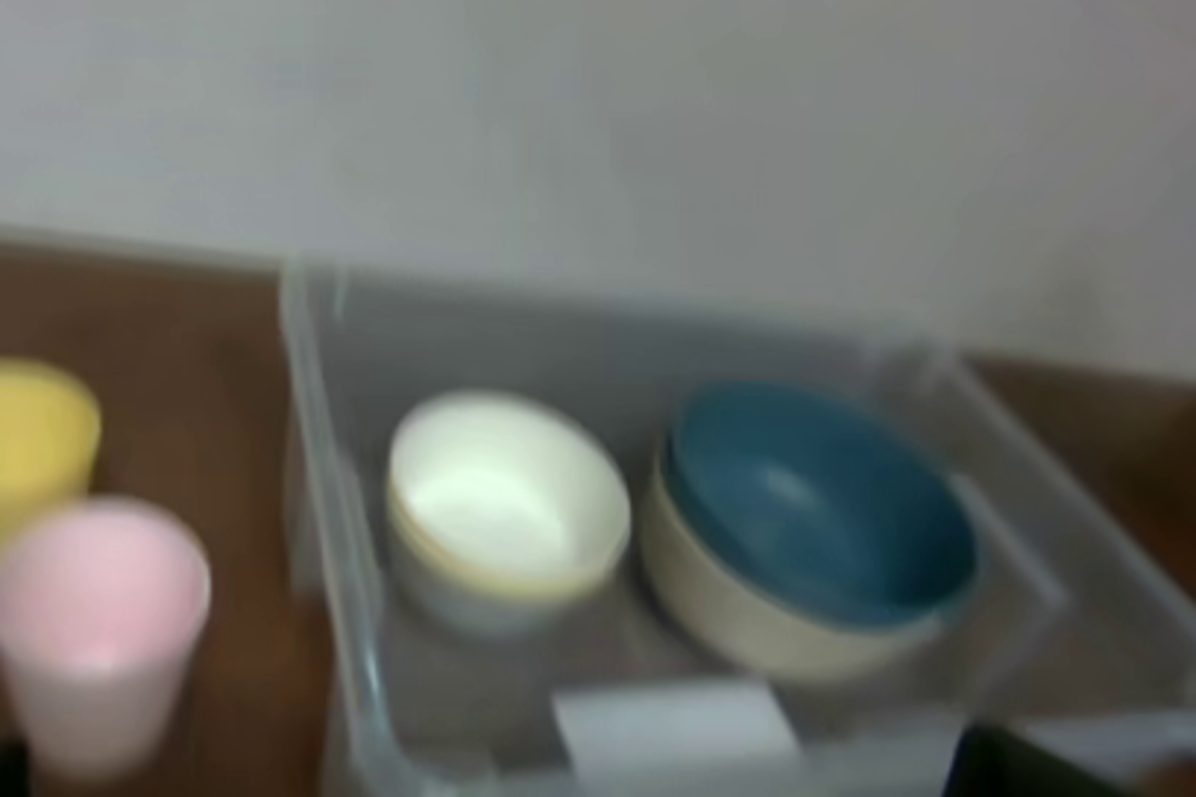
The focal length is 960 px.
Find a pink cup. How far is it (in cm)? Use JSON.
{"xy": [95, 590], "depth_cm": 37.4}
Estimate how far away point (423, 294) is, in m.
0.461
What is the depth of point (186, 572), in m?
0.361
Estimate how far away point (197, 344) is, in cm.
58.9
